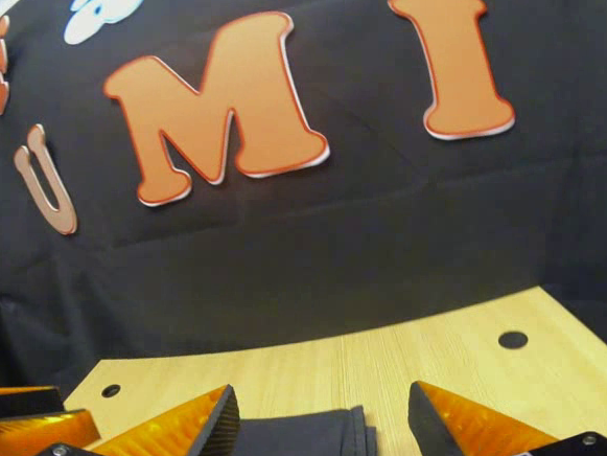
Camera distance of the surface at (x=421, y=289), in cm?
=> The depth is 60.5 cm.
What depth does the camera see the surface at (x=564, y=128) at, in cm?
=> Maybe 43.8 cm.
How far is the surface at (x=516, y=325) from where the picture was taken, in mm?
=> Looks like 512 mm.
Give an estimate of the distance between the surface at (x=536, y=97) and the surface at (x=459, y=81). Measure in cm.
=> Around 14.9 cm, point to point.
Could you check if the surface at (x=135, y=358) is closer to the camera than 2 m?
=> Yes
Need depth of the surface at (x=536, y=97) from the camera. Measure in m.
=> The depth is 0.427 m.
